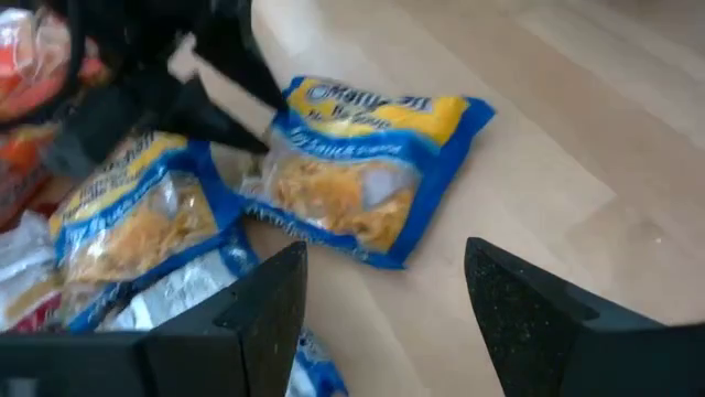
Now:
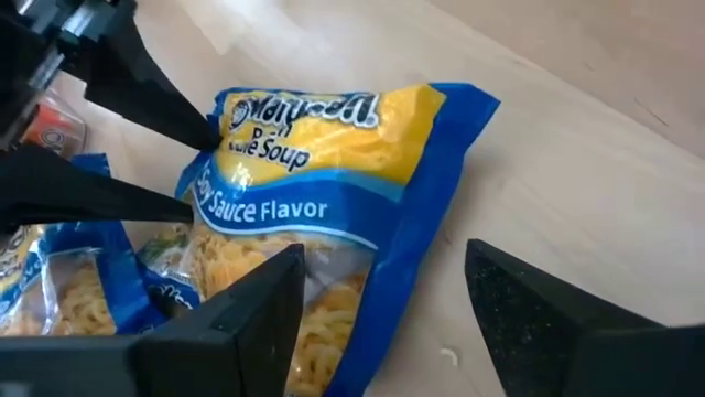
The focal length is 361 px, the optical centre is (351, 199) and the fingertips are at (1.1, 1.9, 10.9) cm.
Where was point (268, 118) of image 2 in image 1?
[349, 100]
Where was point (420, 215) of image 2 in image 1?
[447, 164]
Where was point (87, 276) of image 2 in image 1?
[195, 189]
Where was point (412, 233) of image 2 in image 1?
[441, 173]
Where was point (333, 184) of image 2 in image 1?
[403, 139]
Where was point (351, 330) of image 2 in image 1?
[407, 216]
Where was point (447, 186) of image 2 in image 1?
[462, 152]
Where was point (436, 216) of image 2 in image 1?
[455, 167]
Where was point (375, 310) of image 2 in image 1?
[419, 208]
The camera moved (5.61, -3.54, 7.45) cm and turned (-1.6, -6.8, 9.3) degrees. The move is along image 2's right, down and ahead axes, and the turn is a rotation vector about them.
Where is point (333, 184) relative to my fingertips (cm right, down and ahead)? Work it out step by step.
In image 1: (403, 139)
Lens distortion: small
Without the rotation = (403, 139) rotated by (1.6, 6.8, -9.3) degrees = (436, 116)
Shift in x = 436 − 333 = 103 px
Pixels from centre = 436 − 351 = 85 px
Depth = (focal length × move right − pixels from centre × move ahead) ÷ shift = (361 × 5.61 − 85 × 7.45) ÷ 103 = (2025.21 − 633.25) ÷ 103 = 1391.96 ÷ 103 = 13.5 cm
Right of the camera = (x − centre x) × depth ÷ focal length = (333 − 351) × 13.5 ÷ 361 = -0.7 cm
Down from the camera = (y − centre y) × depth ÷ focal length = (184 − 199) × 13.5 ÷ 361 = -0.6 cm
Offset = (right, down, depth) − fingertips = (-0.7, -0.6, 13.5) − (1.1, 1.9, 10.9) = (-1.8, -2.5, 2.6) cm
Between the fingers? no
